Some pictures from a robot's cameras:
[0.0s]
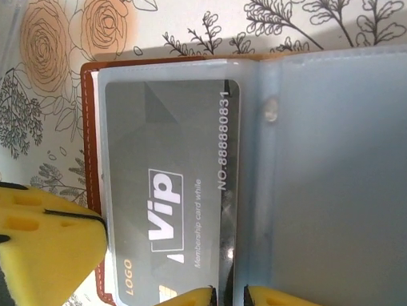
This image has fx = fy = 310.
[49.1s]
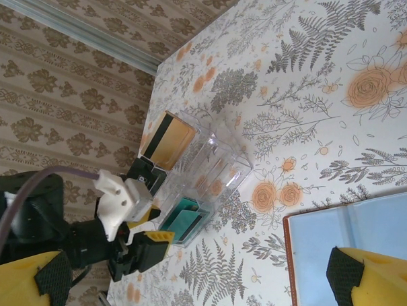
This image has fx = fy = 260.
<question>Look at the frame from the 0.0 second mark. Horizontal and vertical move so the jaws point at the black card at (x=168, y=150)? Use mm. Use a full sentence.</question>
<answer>In its own frame, the gripper should go toward the black card at (x=168, y=150) by 19 mm left and 39 mm up.</answer>
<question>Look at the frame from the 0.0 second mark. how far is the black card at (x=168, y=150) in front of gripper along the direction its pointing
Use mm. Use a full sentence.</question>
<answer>Ignoring sideways offset, the black card at (x=168, y=150) is ahead of the fingertips along the gripper's axis by 25 mm.</answer>
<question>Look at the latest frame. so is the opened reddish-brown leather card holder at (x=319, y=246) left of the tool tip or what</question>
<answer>no</answer>
